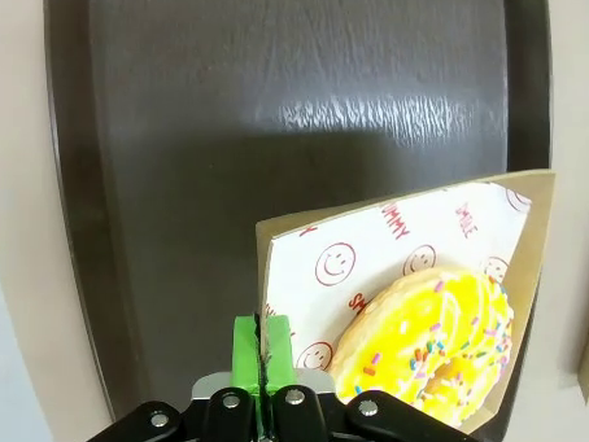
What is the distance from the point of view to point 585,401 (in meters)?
0.342

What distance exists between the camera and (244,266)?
287mm

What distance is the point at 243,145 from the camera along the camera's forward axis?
26.6 cm

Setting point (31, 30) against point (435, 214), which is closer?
point (435, 214)

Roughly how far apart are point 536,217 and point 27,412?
1.408 feet

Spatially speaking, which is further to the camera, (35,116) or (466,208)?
(35,116)

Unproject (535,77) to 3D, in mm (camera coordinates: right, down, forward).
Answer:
(150, -87, 256)

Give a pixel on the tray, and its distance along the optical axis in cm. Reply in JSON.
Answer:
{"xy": [295, 112], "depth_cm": 26.3}

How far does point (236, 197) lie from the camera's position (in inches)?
10.78

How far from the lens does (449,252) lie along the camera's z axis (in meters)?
0.187

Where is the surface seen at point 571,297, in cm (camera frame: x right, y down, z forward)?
(22.6, 6.4, 33.6)

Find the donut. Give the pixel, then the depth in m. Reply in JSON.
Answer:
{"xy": [437, 337], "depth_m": 0.171}

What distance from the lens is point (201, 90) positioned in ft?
0.833

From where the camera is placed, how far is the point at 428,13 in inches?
10.07

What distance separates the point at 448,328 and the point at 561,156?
0.205 m

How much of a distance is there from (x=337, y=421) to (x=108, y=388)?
0.244 m

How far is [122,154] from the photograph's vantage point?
25.8 centimetres

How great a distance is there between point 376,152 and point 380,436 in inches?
8.11
